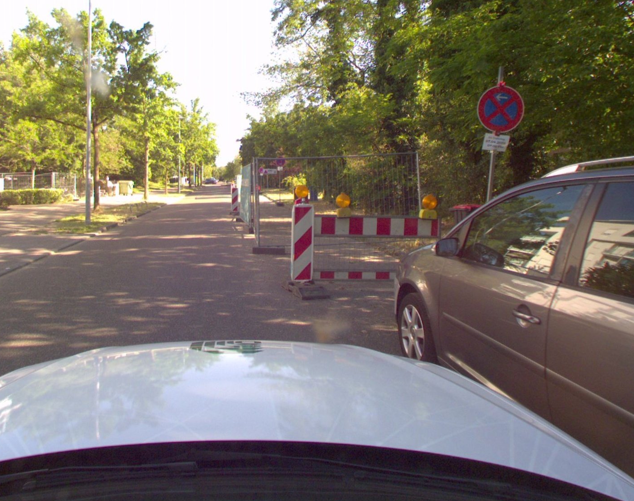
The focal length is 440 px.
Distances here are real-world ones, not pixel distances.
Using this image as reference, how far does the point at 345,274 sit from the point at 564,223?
436 centimetres

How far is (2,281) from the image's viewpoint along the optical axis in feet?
20.9

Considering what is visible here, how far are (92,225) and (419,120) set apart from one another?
34.0 ft

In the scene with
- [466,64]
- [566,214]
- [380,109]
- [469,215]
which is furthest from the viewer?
[380,109]

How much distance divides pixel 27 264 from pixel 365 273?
6363 millimetres

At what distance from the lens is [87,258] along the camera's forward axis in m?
8.44

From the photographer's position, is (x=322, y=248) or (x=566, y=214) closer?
(x=566, y=214)

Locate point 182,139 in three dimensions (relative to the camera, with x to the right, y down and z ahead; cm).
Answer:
(-1369, -1090, 4189)

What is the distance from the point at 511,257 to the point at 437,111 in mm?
8514

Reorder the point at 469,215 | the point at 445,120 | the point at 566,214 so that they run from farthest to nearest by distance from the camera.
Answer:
the point at 445,120
the point at 469,215
the point at 566,214

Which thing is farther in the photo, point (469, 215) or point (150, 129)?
point (150, 129)

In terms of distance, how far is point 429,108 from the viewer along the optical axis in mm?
10972

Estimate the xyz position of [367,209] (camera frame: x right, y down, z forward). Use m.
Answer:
(1.67, -1.52, 16.59)

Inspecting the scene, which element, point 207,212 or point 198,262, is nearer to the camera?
point 198,262

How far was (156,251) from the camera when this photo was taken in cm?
920

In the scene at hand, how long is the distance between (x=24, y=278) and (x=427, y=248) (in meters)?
6.55

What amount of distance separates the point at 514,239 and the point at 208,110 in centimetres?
7753

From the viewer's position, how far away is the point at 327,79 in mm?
19536

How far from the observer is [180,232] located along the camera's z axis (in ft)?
40.9

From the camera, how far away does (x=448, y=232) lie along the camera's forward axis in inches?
135

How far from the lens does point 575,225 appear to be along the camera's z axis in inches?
93.1

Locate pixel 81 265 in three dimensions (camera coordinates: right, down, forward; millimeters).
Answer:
(-4460, 347, 7702)

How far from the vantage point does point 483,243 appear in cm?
324
